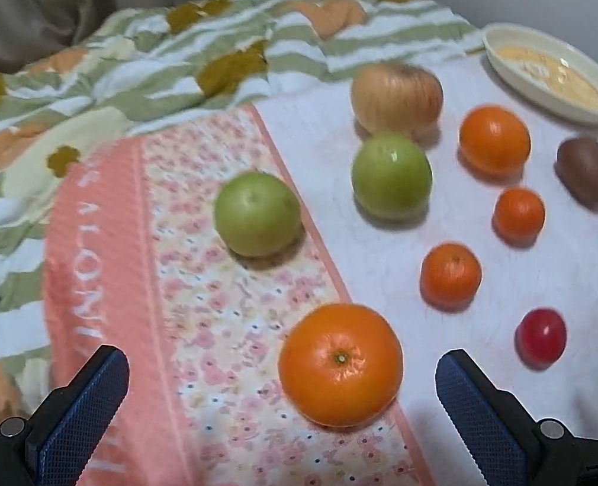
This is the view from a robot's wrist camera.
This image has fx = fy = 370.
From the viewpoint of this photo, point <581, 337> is 17.8 cm away.
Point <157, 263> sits 23.1 cm from the camera.
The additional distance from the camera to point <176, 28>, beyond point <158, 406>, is 71.4 cm.
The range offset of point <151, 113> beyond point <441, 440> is 47.3 cm.
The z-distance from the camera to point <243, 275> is 22.4 cm.
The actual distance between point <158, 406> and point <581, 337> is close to 26.4 cm.
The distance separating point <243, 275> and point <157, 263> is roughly 6.1 cm.
